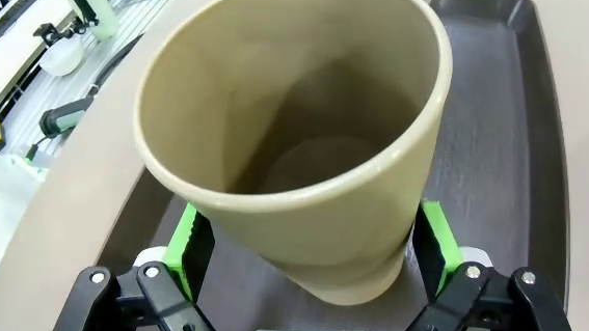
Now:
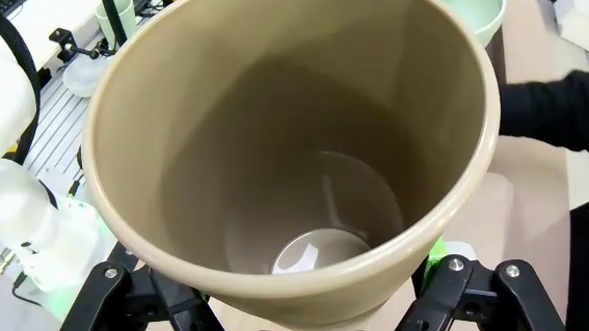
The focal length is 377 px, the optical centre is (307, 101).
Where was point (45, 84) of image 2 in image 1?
[33, 79]
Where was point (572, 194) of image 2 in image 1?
out of view
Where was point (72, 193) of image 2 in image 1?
[29, 157]
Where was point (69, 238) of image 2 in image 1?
[5, 191]
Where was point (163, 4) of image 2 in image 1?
out of view
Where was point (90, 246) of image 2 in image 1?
hidden
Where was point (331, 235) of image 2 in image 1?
out of view
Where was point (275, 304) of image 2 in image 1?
on the gripper
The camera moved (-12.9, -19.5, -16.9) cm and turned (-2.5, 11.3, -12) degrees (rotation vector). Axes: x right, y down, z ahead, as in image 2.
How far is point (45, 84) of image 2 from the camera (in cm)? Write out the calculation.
Same point in image 1: (33, 79)
Lens distortion: too large to triangulate
Estimated depth ≈ 77.2 cm
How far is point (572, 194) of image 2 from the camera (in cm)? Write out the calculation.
Same point in image 1: out of view, so can't triangulate
Estimated depth ≈ 149.8 cm
